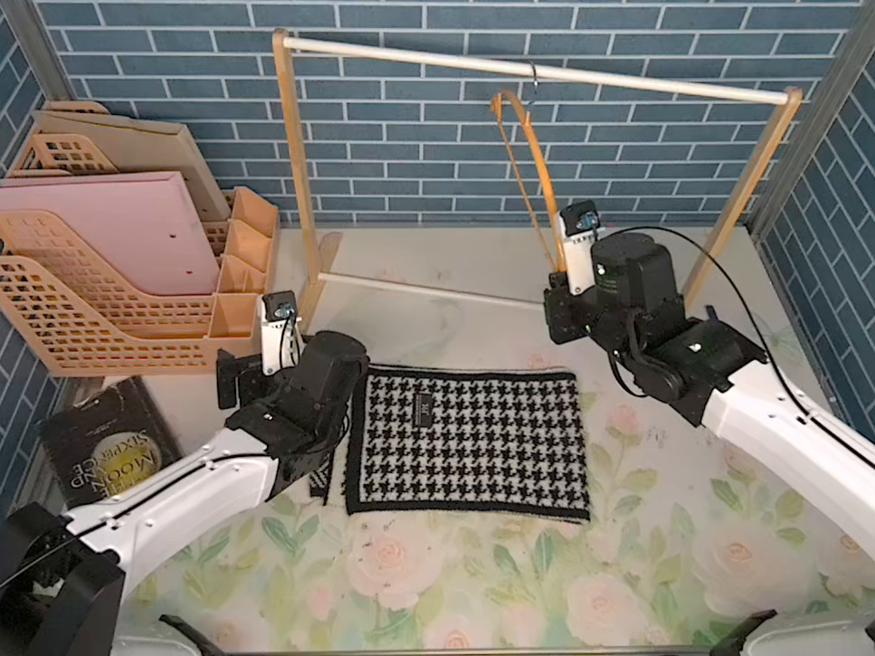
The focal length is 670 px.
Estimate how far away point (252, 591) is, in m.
0.834
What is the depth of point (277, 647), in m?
0.795
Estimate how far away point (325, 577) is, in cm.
84.2
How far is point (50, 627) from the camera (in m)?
0.419
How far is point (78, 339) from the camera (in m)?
0.959
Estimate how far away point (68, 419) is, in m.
0.968
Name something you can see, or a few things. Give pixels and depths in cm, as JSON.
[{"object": "beige file folder", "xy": [137, 146], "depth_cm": 96.6}, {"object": "pink file folder", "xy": [142, 232], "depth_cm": 92.9}]
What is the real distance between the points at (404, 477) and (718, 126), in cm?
75.8
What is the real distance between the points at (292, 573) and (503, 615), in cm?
26.8
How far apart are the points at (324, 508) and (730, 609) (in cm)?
52.8
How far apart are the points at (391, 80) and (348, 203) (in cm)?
27.3
